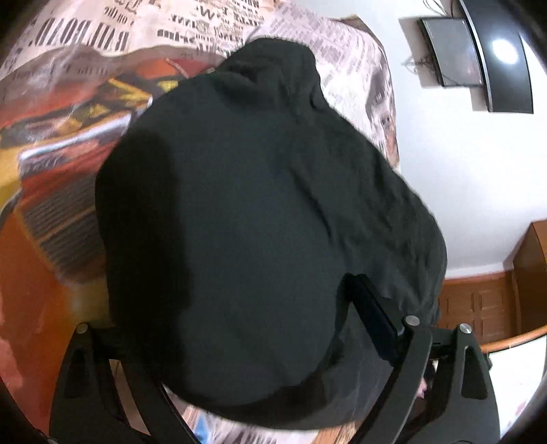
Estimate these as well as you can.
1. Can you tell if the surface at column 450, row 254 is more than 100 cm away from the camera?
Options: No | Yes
Yes
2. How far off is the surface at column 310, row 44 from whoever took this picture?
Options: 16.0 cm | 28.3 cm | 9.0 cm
16.0 cm
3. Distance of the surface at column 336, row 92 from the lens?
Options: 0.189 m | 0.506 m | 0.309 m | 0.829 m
0.189 m
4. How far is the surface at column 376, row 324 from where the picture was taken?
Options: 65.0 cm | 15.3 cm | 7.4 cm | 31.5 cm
7.4 cm
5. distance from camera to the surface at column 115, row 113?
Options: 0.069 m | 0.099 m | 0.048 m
0.069 m
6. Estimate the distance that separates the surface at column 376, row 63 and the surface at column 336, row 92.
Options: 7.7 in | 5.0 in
5.0 in
